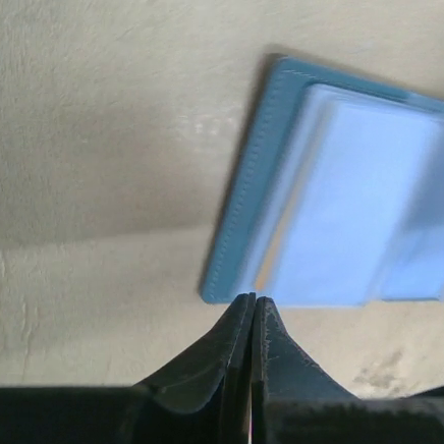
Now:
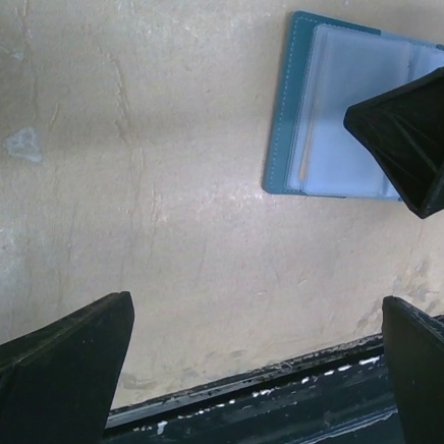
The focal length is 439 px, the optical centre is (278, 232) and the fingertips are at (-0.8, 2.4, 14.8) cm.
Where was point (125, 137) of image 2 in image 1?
out of view
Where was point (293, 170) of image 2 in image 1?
[245, 280]
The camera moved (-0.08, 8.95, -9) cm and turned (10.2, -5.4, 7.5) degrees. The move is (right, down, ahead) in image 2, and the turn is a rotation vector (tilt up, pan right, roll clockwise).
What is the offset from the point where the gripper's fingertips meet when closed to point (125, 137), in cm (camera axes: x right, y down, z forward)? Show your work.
Match in image 1: out of view, so can't triangulate
Depth by eye ≈ 23.3 cm
Right of the camera = (x − centre x) × depth ÷ focal length = (125 − 278) × 23.3 ÷ 439 = -8.1 cm
Down from the camera = (y − centre y) × depth ÷ focal length = (137 − 232) × 23.3 ÷ 439 = -5.0 cm
From the fingertips = (right, down, depth) − fingertips = (-8.1, -5.0, 23.3) − (-0.8, 2.4, 14.8) = (-7.3, -7.4, 8.5) cm
Between the fingers? no
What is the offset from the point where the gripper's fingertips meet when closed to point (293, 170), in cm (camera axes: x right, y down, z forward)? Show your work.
Match in image 1: (245, 280)
Lens distortion: small
Corrected for the turn = (245, 280) rotated by (-10.2, 5.4, -7.5) degrees = (298, 363)
Shift in y = 363 − 170 = 193 px
Pixels from centre = 363 − 232 = 131 px
Depth = (focal length × move down − pixels from centre × move ahead) ÷ shift = (439 × 8.95 − 131 × (-9)) ÷ 193 = (3929.05 − (-1179)) ÷ 193 = 5108.05 ÷ 193 = 26.5 cm
Right of the camera = (x − centre x) × depth ÷ focal length = (293 − 278) × 26.5 ÷ 439 = 0.9 cm
Down from the camera = (y − centre y) × depth ÷ focal length = (170 − 232) × 26.5 ÷ 439 = -3.7 cm
From the fingertips = (right, down, depth) − fingertips = (0.9, -3.7, 26.5) − (-0.8, 2.4, 14.8) = (1.7, -6.1, 11.7) cm
Between the fingers? no
